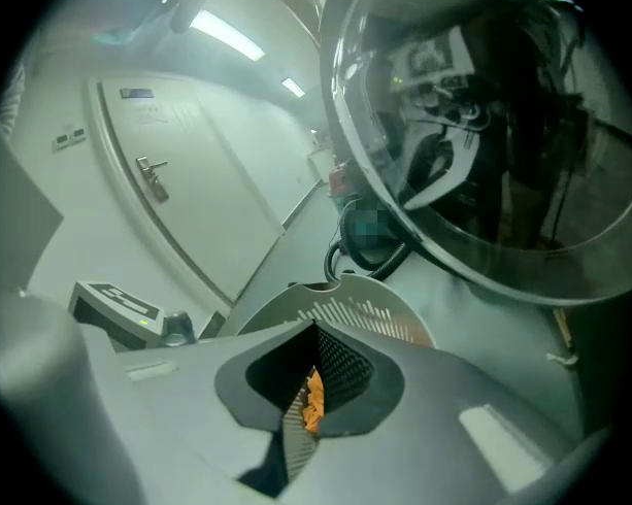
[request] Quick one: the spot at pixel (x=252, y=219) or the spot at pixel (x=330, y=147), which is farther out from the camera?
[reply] the spot at pixel (x=330, y=147)
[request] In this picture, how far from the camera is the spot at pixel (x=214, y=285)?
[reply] 0.88 m
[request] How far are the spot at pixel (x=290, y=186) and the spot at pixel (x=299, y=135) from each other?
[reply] 1.78 m
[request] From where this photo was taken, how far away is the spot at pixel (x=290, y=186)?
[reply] 2.01 m
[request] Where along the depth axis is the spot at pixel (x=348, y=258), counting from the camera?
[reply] 0.76 m
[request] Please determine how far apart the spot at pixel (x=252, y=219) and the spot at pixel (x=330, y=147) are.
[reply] 2.34 m
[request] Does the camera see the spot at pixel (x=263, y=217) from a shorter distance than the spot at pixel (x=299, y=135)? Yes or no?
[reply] yes
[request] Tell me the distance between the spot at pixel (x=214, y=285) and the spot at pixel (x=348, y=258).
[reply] 0.84 m
